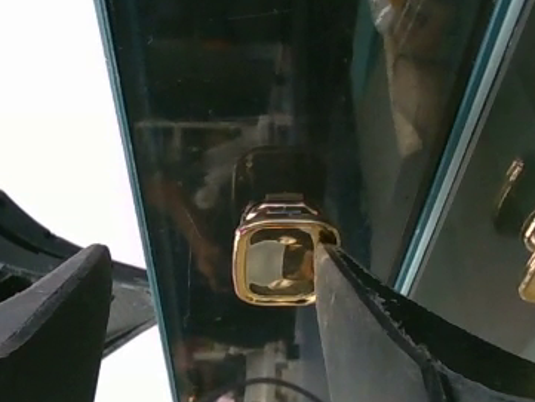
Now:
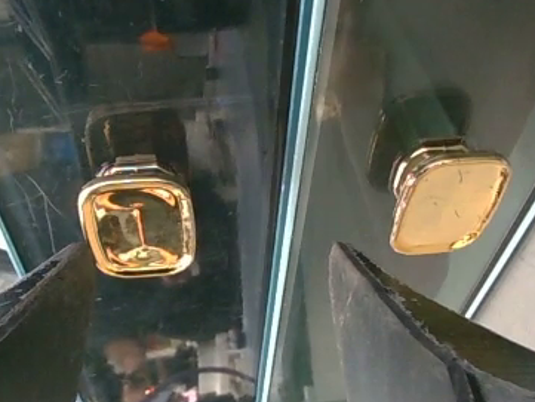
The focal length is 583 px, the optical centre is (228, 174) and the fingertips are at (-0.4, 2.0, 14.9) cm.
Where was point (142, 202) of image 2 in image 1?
[289, 240]
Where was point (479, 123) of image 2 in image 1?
out of view
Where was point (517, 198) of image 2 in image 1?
out of view
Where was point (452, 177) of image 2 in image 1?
out of view
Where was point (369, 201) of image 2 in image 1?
[494, 245]
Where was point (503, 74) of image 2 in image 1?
out of view
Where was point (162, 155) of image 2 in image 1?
[306, 192]
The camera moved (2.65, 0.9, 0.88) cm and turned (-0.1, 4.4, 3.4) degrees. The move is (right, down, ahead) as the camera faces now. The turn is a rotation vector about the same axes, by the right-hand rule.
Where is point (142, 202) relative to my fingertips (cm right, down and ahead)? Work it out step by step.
Same point in image 1: (289, 240)
Lens distortion: small
Corrected for the turn = (289, 240) rotated by (0.1, -4.4, -3.4) degrees = (248, 236)
Disparity in x = 248 − 142 = 106 px
Pixels from centre = 248 − 228 = 20 px
Depth = (focal length × move right − pixels from centre × move ahead) ÷ disparity = (583 × 2.65 − 20 × 0.88) ÷ 106 = (1544.95 − 17.6) ÷ 106 = 1527.35 ÷ 106 = 14.4 cm
Right of the camera = (x − centre x) × depth ÷ focal length = (142 − 228) × 14.4 ÷ 583 = -2.1 cm
Down from the camera = (y − centre y) × depth ÷ focal length = (202 − 174) × 14.4 ÷ 583 = 0.7 cm
Offset = (right, down, depth) − fingertips = (-2.1, 0.7, 14.4) − (-0.4, 2.0, 14.9) = (-1.7, -1.3, -0.5) cm
Between the fingers? maybe
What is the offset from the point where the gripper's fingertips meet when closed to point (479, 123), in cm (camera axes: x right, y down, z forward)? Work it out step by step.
Same point in image 1: out of view, so can't triangulate
Depth ≈ 15.3 cm
Right of the camera = (x − centre x) × depth ÷ focal length = (479 − 228) × 15.3 ÷ 583 = 6.6 cm
Down from the camera = (y − centre y) × depth ÷ focal length = (123 − 174) × 15.3 ÷ 583 = -1.3 cm
Offset = (right, down, depth) − fingertips = (6.6, -1.3, 15.3) − (-0.4, 2.0, 14.9) = (7.0, -3.3, 0.4) cm
Between the fingers? no
